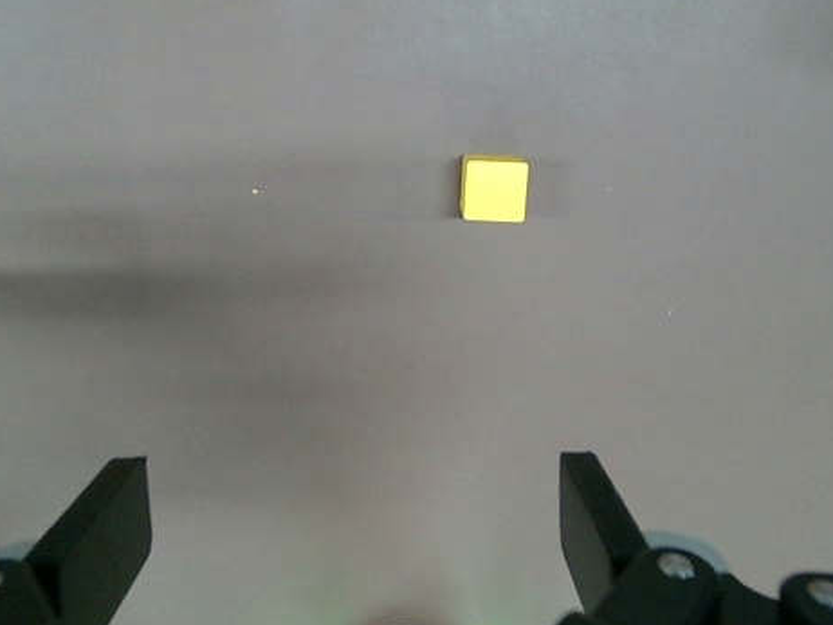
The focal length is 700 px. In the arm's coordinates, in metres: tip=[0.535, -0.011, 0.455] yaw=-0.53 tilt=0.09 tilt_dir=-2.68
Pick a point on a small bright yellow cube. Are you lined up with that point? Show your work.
Small bright yellow cube: at (494, 182)
Going straight down, the gripper lands at: (409, 181)
Offset right in the image ≈ 0.071 m
Offset up in the image ≈ 0.004 m
Image right, in the arm's axes = (cos(yaw), sin(yaw)) = (cos(-0.53), sin(-0.53)) = (0.863, -0.506)
Image up, in the arm's axes = (-sin(yaw), cos(yaw)) = (0.506, 0.863)
Move = offset right × image right + offset up × image up = 0.071 × (0.863, -0.506) + 0.004 × (0.506, 0.863) = (0.063, -0.032) m
Goal = tip + move = (0.535, -0.011) + (0.063, -0.032) = (0.598, -0.043) m
Distance to move = √(0.063² + (-0.032)²) = 0.071 m
Lined up (within 0.02 m)? 0.071 ≥ 0.02, so no
